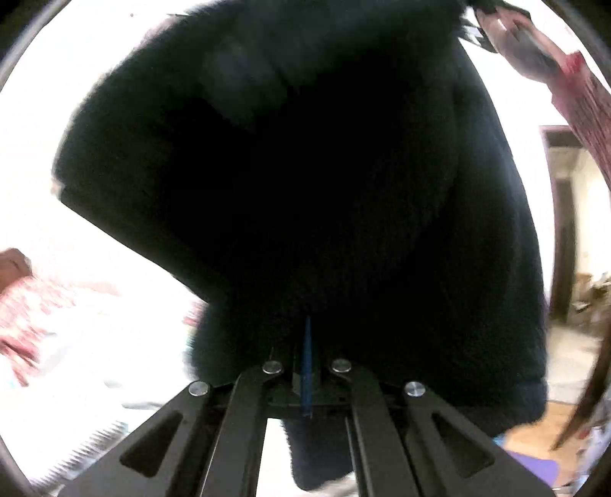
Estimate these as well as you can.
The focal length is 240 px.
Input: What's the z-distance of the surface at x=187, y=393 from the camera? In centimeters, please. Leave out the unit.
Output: 6.4
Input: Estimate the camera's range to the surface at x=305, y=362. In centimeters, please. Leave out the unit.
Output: 8.7
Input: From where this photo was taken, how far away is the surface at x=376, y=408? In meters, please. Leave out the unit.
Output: 0.057
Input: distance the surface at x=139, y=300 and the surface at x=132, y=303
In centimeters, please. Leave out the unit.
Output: 2.9
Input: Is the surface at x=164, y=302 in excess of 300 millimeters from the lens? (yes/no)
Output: yes
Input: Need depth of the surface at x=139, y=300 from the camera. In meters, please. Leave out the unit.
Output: 0.635
